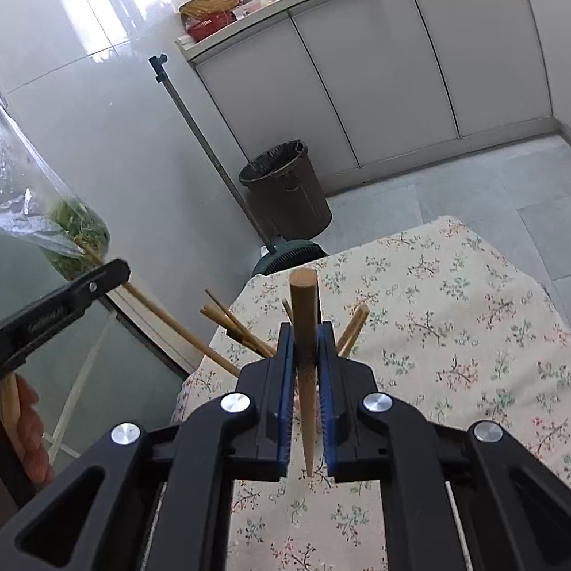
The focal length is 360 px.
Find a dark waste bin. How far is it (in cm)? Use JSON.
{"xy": [282, 182], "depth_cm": 111.9}
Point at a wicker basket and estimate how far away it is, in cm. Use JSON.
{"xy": [221, 0], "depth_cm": 105.0}
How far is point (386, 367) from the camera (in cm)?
46.2
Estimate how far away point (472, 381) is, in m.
0.384
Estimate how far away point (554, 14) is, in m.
0.686
